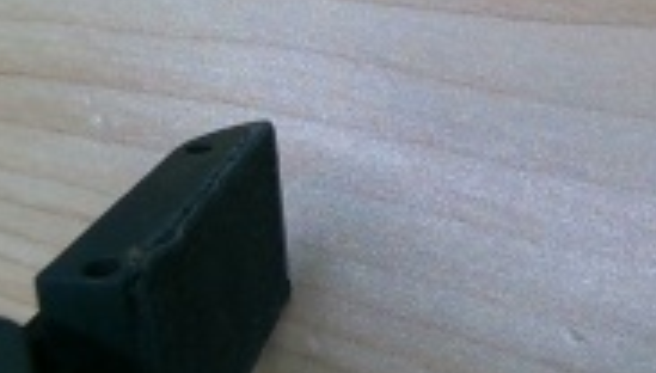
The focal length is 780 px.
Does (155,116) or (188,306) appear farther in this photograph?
(155,116)

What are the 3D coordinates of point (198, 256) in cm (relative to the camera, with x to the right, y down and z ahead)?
(-1.1, 0.6, 7.5)

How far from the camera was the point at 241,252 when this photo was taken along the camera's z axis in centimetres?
8.3

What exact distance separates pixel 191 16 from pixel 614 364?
8.3 centimetres

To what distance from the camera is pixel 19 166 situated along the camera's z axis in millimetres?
122

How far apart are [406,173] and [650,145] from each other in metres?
0.035

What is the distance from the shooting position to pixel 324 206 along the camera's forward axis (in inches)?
4.37

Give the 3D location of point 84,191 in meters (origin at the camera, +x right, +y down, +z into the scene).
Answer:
(-0.033, 0.001, 0.118)

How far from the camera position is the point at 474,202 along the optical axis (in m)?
0.107

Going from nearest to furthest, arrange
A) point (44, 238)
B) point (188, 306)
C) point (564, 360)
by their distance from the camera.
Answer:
point (188, 306) < point (564, 360) < point (44, 238)

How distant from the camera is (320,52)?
12.2 cm

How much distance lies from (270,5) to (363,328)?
0.055 m

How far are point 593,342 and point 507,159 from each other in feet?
0.093

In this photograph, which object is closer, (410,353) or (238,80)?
(410,353)

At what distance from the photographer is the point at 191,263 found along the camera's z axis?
0.074 m

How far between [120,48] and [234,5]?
0.018 metres

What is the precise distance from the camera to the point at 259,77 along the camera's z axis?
0.122 m

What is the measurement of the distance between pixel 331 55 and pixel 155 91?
0.026 metres

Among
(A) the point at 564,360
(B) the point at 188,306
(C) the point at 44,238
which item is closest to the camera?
(B) the point at 188,306

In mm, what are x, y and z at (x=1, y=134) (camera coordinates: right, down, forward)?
(-46, -8, 125)

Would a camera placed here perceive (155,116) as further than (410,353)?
Yes

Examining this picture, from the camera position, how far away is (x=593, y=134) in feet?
0.354

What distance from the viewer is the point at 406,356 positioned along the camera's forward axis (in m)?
0.100
